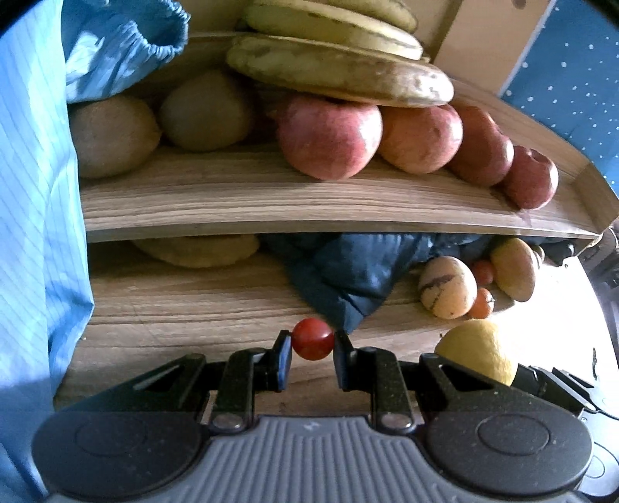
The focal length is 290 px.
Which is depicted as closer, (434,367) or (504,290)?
(434,367)

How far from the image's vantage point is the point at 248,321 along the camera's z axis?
0.193m

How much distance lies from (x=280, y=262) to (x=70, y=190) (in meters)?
0.158

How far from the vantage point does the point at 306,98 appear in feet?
0.445

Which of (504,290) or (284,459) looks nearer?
(284,459)

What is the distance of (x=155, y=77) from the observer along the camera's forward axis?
13.3cm

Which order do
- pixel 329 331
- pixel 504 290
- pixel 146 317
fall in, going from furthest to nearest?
pixel 504 290
pixel 146 317
pixel 329 331

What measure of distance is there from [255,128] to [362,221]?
0.305ft

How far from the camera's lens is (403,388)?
73 millimetres

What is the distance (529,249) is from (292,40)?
0.278 meters

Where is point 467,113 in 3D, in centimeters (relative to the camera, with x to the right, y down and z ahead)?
(13.3, -12.8, 18.9)

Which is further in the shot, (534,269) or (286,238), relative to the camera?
(534,269)

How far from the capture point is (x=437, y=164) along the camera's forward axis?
0.183 meters

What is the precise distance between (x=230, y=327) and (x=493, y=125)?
0.265 metres

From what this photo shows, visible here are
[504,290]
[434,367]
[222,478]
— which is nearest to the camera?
[222,478]

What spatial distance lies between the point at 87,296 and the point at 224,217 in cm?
10.3

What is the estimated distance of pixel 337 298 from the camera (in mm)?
202

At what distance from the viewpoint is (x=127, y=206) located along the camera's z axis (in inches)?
5.48

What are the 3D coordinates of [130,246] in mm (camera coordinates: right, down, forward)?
(-143, -16, 196)

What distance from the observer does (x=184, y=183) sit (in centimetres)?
15.5

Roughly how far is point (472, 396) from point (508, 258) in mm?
232

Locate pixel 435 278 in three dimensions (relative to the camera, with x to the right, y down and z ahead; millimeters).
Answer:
(97, 9, 207)

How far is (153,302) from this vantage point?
0.181 metres
